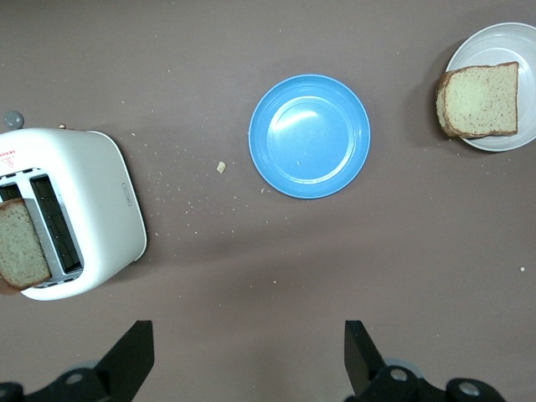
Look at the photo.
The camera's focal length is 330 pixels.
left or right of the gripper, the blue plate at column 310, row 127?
Right.
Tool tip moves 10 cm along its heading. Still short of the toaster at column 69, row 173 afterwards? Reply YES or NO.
YES.
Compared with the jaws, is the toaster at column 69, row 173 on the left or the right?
Left.
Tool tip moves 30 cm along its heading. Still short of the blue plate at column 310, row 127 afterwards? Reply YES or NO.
YES.
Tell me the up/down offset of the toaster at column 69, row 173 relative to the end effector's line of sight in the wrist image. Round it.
8 cm up.
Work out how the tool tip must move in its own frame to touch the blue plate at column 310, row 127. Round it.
8 cm right; 16 cm up; 39 cm forward.
